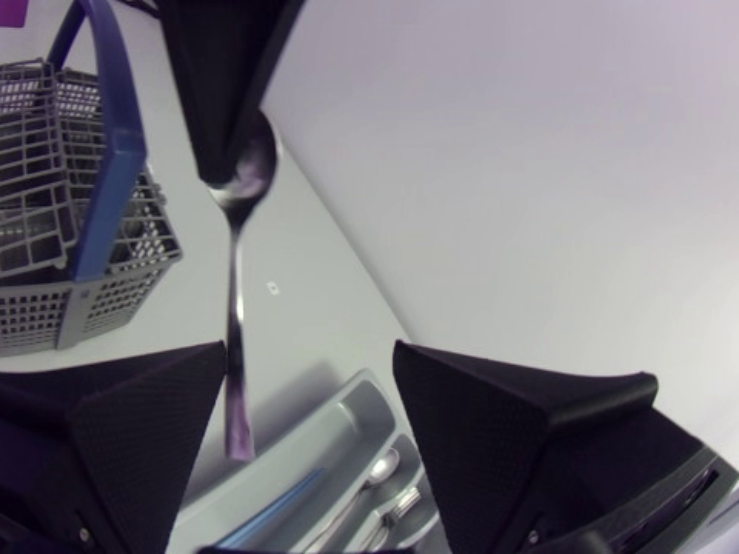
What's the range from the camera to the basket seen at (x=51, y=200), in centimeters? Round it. Around 13 centimeters.
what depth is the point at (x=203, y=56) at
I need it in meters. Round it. The camera is 0.08 meters from the point at (x=203, y=56).
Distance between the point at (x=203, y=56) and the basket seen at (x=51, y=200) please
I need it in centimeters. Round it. Best guess: 14 centimeters.
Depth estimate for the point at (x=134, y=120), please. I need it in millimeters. The camera is 112 millimeters from the point at (x=134, y=120).
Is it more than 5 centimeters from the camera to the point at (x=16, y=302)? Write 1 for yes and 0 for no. 1
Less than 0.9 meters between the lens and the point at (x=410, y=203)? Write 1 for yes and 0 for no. 1
